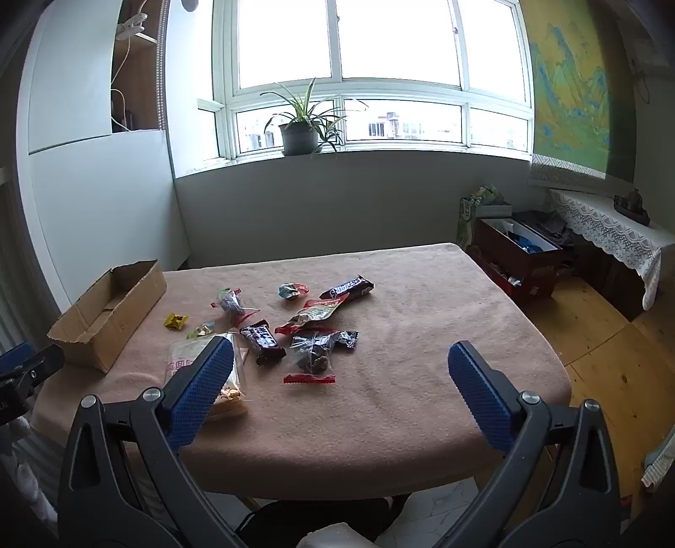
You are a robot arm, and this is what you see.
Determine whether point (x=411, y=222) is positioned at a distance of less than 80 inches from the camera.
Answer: Yes
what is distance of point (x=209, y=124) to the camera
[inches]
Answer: 48.4
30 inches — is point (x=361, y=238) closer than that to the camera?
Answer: No
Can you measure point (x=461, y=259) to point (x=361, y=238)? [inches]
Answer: 21.2
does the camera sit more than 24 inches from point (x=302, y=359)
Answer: No
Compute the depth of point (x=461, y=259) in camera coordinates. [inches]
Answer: 18.8
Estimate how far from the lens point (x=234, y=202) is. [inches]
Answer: 34.5
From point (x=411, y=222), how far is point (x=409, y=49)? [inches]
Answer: 52.0
